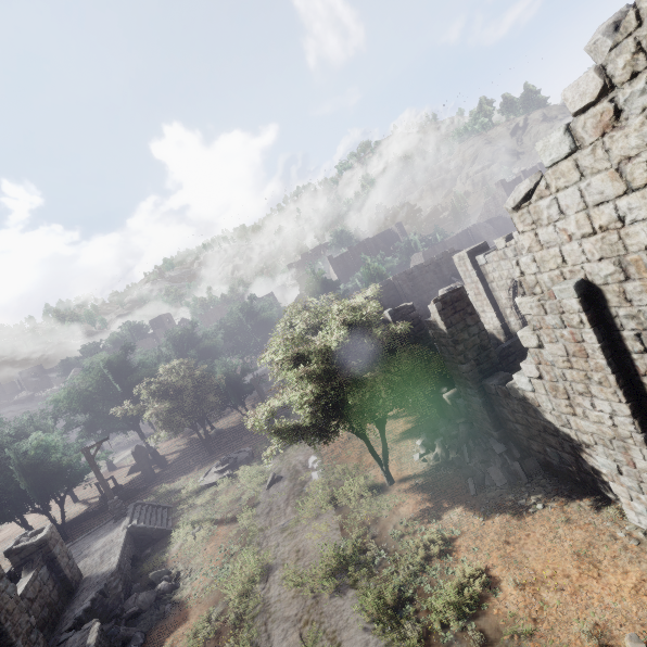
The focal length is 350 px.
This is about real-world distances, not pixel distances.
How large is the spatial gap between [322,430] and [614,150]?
11.2 m

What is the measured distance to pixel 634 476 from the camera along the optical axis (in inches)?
293

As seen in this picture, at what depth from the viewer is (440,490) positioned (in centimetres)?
1249

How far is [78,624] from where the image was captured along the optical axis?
13.2 meters

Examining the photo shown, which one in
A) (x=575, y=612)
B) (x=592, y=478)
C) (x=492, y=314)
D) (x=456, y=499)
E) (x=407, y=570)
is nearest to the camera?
(x=575, y=612)

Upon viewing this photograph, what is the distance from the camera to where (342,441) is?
2083cm

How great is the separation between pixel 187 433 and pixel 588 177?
4755 centimetres

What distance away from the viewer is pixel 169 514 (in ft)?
73.7

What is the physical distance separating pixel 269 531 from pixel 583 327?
1443 centimetres

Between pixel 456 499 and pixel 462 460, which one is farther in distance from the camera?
pixel 462 460

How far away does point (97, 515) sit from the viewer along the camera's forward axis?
95.3 feet

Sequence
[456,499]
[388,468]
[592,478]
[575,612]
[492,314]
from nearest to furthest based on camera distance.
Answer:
[575,612], [592,478], [456,499], [388,468], [492,314]

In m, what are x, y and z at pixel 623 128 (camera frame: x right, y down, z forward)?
(4.31, -2.80, 4.88)

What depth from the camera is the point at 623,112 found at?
4.79 m

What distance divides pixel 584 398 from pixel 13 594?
1781 cm

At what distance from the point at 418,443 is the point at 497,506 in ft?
18.9

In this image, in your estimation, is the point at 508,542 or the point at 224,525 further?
the point at 224,525

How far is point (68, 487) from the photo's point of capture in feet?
88.5

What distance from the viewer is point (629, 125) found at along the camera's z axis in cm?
481

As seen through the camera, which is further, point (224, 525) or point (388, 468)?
point (224, 525)

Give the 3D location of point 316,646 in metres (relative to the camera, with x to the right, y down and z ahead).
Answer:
(-0.18, 8.25, 9.14)

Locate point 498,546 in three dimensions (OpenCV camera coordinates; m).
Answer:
(4.59, 5.83, 9.25)

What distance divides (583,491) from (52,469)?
33224mm
